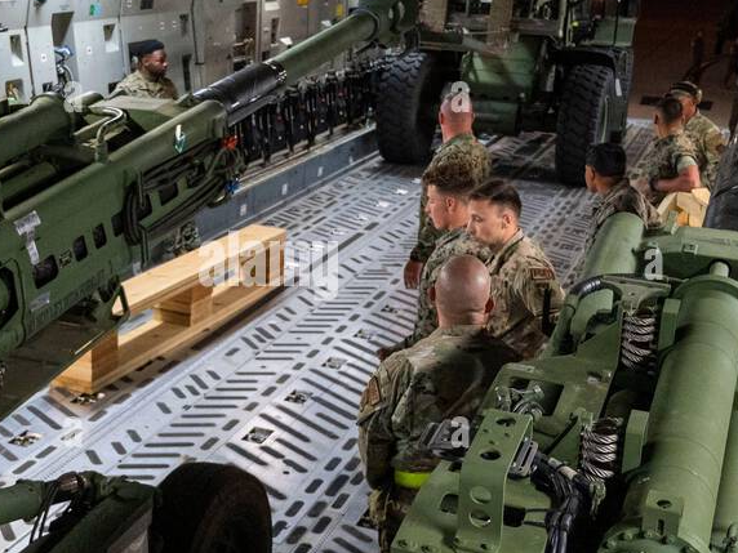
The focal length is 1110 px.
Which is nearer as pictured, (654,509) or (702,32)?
(654,509)

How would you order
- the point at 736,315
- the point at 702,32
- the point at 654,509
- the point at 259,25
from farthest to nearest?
the point at 702,32
the point at 259,25
the point at 736,315
the point at 654,509

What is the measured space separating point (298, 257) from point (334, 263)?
0.35m

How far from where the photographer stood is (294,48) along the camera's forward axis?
6806mm

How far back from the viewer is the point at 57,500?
3.84m

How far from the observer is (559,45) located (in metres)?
12.3

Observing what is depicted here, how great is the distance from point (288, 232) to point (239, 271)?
6.64 ft

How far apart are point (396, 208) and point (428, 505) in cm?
880

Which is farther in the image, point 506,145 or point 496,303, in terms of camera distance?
point 506,145

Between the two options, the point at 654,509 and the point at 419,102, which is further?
the point at 419,102

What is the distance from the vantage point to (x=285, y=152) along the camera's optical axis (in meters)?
12.6

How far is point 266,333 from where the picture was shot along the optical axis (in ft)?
26.3

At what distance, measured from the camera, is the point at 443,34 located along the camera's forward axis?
481 inches

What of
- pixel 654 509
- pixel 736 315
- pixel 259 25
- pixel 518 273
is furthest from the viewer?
pixel 259 25

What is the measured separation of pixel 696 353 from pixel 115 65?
7.62m

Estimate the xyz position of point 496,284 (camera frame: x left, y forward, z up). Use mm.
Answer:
(-609, 5488, -42)

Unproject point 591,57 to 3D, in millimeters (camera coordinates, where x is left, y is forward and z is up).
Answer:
(-2423, 12661, 2403)

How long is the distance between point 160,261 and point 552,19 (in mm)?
7047

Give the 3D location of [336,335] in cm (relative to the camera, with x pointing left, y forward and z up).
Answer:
(25, 807, -43)

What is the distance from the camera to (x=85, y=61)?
9.81 meters

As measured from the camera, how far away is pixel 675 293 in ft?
14.2

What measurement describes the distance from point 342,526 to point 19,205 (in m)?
2.33

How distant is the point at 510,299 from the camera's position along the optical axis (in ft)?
17.9
